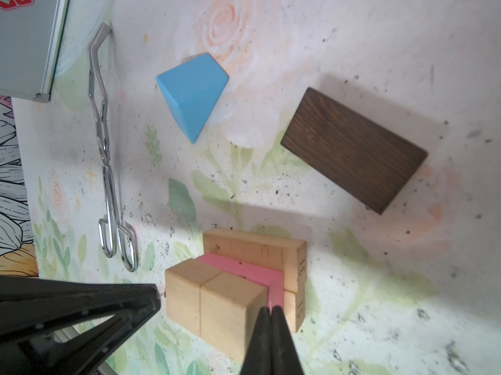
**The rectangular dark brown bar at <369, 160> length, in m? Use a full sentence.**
The actual length of the rectangular dark brown bar at <369, 160> is close to 0.058 m.

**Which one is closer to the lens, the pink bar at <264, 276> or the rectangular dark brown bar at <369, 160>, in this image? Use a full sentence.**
The nearer to the camera, of the pink bar at <264, 276> and the rectangular dark brown bar at <369, 160>, is the rectangular dark brown bar.

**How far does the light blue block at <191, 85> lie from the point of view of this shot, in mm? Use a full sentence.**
The depth of the light blue block at <191, 85> is 135 mm.

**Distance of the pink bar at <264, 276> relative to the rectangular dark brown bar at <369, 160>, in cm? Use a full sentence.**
The distance from the rectangular dark brown bar at <369, 160> to the pink bar at <264, 276> is 7.7 cm.

